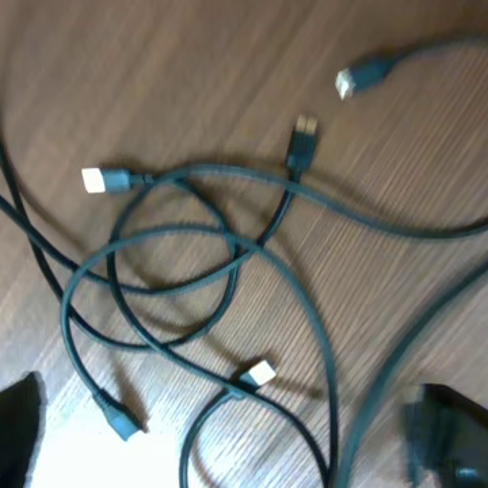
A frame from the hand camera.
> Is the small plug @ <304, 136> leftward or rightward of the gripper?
right
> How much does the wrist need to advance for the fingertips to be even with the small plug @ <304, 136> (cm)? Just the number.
19.5
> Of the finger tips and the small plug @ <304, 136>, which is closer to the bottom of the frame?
the finger tips
